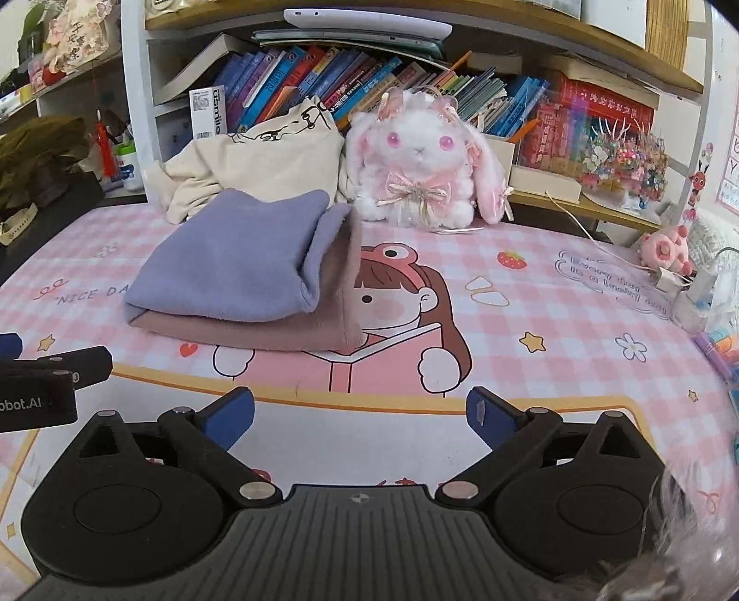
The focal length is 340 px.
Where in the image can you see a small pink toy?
[665,249]

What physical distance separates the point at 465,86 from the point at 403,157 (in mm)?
205

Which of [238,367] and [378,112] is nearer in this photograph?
[238,367]

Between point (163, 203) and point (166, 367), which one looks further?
point (163, 203)

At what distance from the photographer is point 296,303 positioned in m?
0.218

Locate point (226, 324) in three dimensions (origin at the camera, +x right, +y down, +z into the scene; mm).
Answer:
(-104, 13, 260)

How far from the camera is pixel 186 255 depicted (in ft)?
0.893

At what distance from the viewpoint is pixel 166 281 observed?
0.829ft

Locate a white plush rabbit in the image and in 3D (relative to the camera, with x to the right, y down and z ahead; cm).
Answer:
(425, 152), at (7.9, -17.9, 36.6)

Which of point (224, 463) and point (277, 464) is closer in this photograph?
point (224, 463)

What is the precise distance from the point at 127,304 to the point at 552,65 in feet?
2.237

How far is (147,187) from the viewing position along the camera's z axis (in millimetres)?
504

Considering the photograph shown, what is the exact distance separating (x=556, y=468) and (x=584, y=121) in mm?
578

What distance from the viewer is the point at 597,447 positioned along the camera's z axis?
0.061 meters

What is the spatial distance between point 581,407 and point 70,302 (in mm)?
534

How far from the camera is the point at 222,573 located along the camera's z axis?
0.035m

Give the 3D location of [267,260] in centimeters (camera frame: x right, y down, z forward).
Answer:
(-6.8, -3.6, 25.4)

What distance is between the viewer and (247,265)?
253mm

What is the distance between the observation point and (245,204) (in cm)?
37.9
